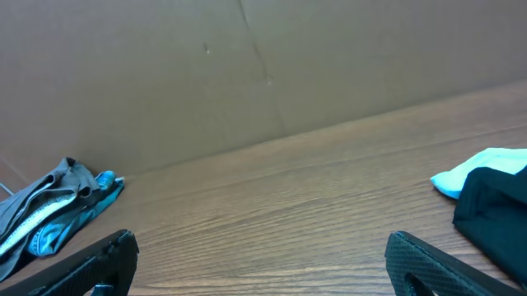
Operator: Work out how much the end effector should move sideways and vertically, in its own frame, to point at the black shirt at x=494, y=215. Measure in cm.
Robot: Move 23.2 centimeters to the right and 10.1 centimeters down.
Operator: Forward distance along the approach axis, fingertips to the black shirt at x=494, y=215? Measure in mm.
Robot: 142 millimeters in the pointing direction.
